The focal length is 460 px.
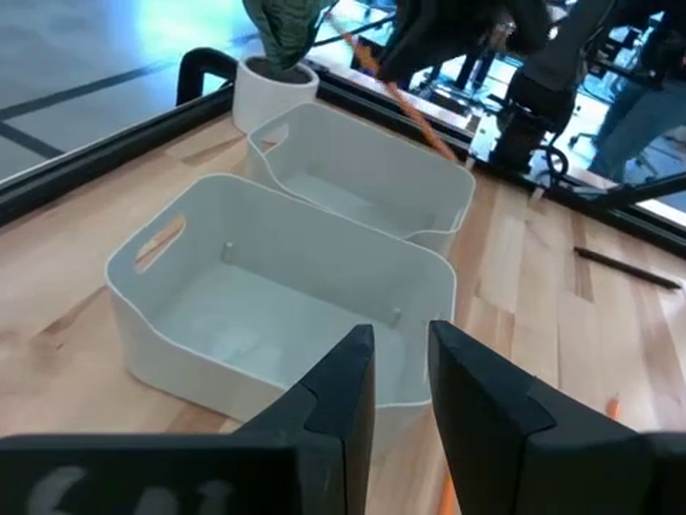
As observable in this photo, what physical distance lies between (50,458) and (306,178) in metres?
0.495

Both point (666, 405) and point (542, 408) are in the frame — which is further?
point (666, 405)

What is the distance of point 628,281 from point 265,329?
17.89 inches

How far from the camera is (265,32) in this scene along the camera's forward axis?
1.659ft

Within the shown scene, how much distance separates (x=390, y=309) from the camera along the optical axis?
376 mm

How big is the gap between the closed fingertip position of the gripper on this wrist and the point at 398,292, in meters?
0.259

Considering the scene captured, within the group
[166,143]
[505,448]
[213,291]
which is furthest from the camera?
[166,143]

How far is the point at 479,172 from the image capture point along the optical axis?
671mm

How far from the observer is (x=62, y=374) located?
27.9 cm

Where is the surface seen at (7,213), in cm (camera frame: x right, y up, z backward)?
(-25.3, 3.3, -35.4)

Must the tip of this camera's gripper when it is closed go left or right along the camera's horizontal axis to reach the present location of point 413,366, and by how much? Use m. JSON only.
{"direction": "right", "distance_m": 0.040}

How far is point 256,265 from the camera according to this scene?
380mm

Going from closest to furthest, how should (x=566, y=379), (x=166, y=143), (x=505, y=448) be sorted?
1. (x=505, y=448)
2. (x=566, y=379)
3. (x=166, y=143)

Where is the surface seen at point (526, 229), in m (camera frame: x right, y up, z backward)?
(0.232, 0.035, -0.577)

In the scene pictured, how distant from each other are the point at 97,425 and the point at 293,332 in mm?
139

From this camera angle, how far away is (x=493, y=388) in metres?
0.071

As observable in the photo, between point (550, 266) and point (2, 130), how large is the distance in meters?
2.022

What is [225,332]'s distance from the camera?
1.092ft

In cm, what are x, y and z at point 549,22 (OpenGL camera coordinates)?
(13.9, 15.8, -30.7)

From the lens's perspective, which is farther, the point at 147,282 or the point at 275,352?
the point at 275,352

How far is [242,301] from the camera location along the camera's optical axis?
36.0cm

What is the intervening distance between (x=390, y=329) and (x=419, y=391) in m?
0.076

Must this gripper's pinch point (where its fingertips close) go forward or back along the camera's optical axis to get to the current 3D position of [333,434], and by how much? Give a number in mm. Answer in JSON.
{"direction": "back", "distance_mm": 51}

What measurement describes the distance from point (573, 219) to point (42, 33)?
2882 millimetres

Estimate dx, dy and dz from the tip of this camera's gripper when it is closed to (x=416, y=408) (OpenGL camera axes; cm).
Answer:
(2.5, -5.8, -13.0)

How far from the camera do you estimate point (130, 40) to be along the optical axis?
8.936 ft

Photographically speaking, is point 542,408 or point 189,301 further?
point 189,301
